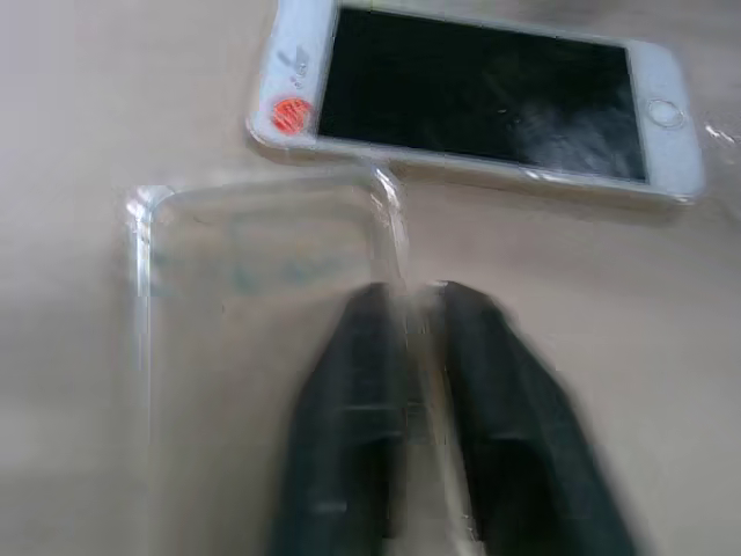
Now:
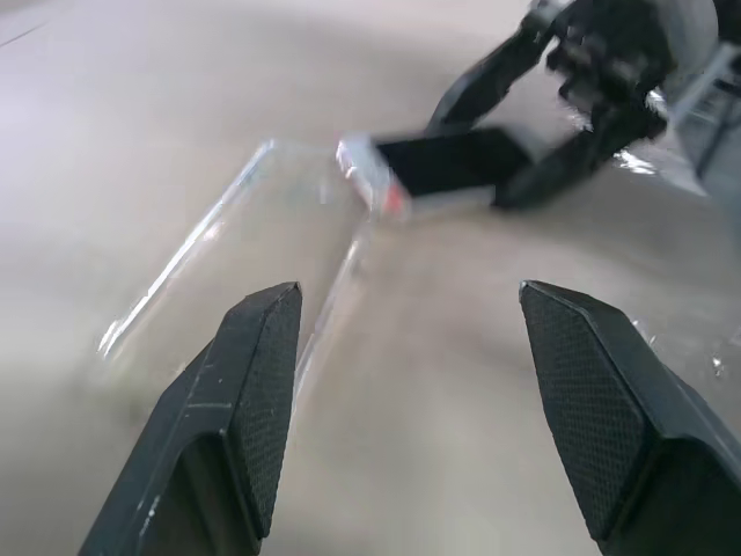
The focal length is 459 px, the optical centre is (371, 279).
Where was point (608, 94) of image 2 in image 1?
out of view
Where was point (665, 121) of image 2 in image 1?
out of view
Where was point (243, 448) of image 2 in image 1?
on the gripper
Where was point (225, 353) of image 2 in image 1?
on the gripper
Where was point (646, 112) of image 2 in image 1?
out of view
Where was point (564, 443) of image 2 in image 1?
on the gripper
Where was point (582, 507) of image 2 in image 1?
on the gripper
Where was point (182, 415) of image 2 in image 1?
on the gripper
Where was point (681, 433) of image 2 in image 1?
on the gripper
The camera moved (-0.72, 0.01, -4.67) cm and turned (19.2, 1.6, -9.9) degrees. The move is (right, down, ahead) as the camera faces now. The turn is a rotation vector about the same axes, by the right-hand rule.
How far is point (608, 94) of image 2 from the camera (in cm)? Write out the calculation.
Same point in image 1: out of view, so can't triangulate
Depth by eye ~ 19.2 cm
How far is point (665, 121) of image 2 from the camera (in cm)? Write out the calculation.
Same point in image 1: out of view, so can't triangulate
Depth by eye ~ 18.6 cm
